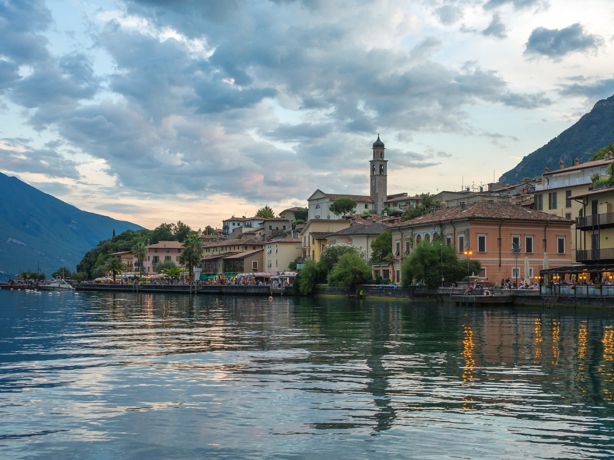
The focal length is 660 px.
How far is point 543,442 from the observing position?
11.3m

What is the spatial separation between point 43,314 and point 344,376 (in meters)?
42.3

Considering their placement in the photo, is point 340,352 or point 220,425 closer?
point 220,425

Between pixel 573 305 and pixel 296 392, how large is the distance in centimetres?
3627

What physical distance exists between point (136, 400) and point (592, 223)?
46698 millimetres

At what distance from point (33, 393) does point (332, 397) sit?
7469 millimetres

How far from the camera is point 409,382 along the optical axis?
17.2m

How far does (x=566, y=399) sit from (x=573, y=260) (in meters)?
57.9

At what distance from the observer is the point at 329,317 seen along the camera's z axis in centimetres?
4499

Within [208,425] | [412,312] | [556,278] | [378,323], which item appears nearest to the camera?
[208,425]

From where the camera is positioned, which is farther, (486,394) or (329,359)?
(329,359)

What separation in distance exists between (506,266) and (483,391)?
52033 mm

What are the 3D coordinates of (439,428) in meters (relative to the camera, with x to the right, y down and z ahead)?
(2.50, 3.75, 12.28)

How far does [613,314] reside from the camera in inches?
1609

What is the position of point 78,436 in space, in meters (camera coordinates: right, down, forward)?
(-4.21, 3.81, 12.36)

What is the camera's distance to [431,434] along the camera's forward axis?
469 inches

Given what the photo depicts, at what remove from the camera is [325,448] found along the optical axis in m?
11.2

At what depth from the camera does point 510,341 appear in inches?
1071

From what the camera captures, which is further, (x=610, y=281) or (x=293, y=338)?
(x=610, y=281)

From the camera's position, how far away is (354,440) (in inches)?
458

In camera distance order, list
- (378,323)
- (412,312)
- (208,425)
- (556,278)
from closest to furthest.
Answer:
(208,425) → (378,323) → (412,312) → (556,278)

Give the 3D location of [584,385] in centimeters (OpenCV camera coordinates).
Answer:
(713, 401, 1656)

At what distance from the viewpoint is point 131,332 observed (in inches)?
1373
